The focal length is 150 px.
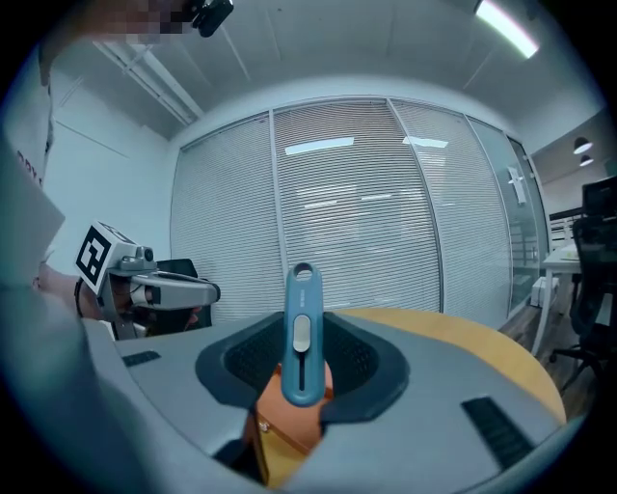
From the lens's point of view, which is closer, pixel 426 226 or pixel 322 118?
pixel 426 226

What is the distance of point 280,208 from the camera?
973 mm

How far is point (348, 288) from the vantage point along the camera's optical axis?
89.6 centimetres

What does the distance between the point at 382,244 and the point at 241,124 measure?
1.61m

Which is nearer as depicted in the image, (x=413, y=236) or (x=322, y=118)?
(x=413, y=236)

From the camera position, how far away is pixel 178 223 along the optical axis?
1.10 meters

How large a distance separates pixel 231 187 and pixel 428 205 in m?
1.51

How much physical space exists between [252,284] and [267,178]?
79.1cm

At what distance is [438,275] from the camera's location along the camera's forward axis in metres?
0.83

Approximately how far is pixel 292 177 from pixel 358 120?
2.533 feet

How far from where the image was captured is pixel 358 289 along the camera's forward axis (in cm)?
88.8

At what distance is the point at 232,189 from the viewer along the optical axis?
1053mm

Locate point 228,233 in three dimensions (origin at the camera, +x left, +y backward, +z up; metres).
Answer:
(0.598, -1.035, 0.081)

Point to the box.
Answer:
[281,425]

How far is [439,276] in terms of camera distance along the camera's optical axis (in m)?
0.82

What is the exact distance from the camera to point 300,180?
97.8 centimetres

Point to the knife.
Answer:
[301, 338]

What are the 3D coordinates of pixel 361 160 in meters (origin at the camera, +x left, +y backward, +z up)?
(-0.390, -0.941, 0.602)

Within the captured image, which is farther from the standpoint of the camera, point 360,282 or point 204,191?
point 204,191
